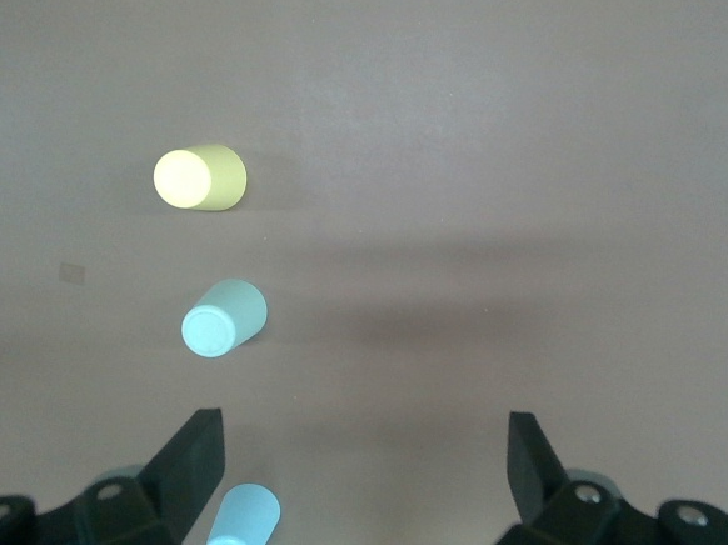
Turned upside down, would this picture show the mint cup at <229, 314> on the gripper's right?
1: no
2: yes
2
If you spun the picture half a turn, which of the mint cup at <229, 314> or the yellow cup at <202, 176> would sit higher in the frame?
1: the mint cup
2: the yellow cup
1
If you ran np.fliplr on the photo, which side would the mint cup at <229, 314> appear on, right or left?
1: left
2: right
2
